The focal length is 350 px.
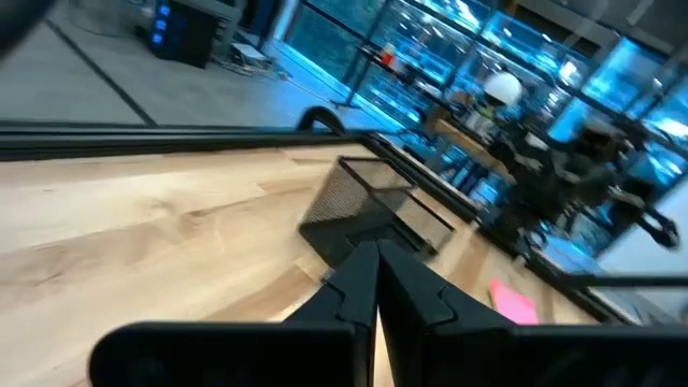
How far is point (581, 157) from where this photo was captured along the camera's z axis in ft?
1.72

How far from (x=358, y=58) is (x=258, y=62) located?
1.21m

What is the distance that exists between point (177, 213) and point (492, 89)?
7.325ft

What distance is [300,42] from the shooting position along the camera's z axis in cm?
453.1

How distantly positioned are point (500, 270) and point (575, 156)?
0.22 m

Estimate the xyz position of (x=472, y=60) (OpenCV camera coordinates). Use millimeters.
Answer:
(1363, -1470, 3743)

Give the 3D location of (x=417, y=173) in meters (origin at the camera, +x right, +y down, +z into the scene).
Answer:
(0.164, -0.053, 0.801)

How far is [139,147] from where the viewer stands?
360 mm

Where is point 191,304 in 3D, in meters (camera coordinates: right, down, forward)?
(-0.113, 0.079, 0.254)

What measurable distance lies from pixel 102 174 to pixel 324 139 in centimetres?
41.4

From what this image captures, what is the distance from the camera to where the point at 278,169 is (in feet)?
1.63

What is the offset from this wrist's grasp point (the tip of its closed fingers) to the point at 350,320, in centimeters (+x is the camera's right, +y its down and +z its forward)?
(-0.9, 0.2, -5.0)

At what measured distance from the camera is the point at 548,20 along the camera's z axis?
3373 millimetres

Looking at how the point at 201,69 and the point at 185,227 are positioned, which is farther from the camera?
the point at 201,69

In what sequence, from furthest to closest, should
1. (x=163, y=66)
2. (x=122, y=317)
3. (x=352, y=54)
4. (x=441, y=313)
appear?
(x=352, y=54)
(x=163, y=66)
(x=122, y=317)
(x=441, y=313)

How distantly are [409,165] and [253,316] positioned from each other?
24.29 inches

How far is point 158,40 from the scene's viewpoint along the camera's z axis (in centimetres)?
290.4

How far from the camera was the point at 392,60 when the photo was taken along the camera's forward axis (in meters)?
4.10

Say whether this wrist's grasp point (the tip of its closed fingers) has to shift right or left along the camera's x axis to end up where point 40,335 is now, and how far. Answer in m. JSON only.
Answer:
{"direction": "left", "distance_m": 0.180}

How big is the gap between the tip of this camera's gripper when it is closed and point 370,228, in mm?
348

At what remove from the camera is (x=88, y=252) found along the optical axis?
24.6 centimetres

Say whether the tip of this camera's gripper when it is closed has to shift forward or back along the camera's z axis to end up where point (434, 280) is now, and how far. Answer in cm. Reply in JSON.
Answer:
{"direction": "back", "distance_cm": 3.3}

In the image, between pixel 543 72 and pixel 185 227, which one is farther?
pixel 543 72

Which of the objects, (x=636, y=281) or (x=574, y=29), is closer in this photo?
(x=636, y=281)

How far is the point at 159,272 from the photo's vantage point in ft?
0.86

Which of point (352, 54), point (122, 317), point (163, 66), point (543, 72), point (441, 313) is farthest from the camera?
point (352, 54)

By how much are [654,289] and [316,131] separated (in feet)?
2.26
